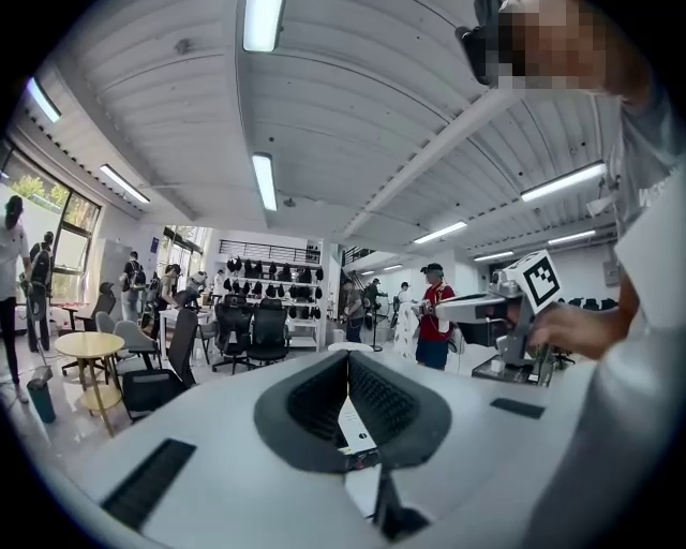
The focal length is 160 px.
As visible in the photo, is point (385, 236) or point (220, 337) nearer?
point (220, 337)

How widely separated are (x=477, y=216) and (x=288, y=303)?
430.7 cm

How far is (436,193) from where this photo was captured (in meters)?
2.294

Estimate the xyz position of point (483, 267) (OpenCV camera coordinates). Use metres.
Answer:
(5.071, -0.191, 5.005)

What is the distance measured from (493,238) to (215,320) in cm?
652.2

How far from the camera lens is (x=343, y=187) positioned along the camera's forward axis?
2.387 metres

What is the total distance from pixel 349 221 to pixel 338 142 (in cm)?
208.6

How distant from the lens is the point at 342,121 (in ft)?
4.165

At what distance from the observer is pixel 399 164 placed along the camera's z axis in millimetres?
1813

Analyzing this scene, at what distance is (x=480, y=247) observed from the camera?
428.6cm

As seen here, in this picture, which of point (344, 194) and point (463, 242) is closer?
point (344, 194)

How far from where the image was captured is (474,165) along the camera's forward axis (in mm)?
1551

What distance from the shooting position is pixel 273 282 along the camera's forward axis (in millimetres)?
3087

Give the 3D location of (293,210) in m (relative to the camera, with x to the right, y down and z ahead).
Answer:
(-1.133, -1.283, 3.128)

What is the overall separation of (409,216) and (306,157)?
2.300 m

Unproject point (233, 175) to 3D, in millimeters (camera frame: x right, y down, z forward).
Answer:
(-1744, -1481, 1933)

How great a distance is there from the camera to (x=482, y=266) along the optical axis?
5.002 meters

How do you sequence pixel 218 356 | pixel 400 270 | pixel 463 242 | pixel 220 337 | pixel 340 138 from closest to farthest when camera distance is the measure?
1. pixel 340 138
2. pixel 220 337
3. pixel 218 356
4. pixel 463 242
5. pixel 400 270

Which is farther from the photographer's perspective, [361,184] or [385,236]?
[385,236]

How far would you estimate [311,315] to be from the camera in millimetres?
3365

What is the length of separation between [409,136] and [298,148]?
1.280 metres

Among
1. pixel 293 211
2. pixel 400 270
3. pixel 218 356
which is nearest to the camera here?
pixel 218 356

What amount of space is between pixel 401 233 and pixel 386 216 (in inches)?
43.34
